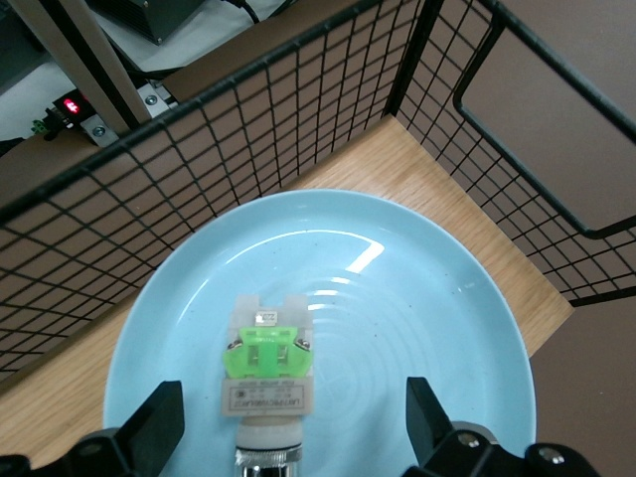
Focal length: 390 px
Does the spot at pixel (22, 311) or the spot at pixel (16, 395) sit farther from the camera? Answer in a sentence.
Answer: Checking the spot at pixel (22, 311) against the spot at pixel (16, 395), the farther from the camera turns out to be the spot at pixel (22, 311).
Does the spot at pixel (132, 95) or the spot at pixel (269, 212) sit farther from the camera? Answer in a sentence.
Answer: Checking the spot at pixel (132, 95) against the spot at pixel (269, 212), the farther from the camera turns out to be the spot at pixel (132, 95).
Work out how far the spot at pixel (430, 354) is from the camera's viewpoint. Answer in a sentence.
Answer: The distance between the camera and the spot at pixel (430, 354) comes out to 19.0 cm.
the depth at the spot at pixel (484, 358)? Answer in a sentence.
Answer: The z-distance from the camera to the spot at pixel (484, 358) is 18.7 cm.
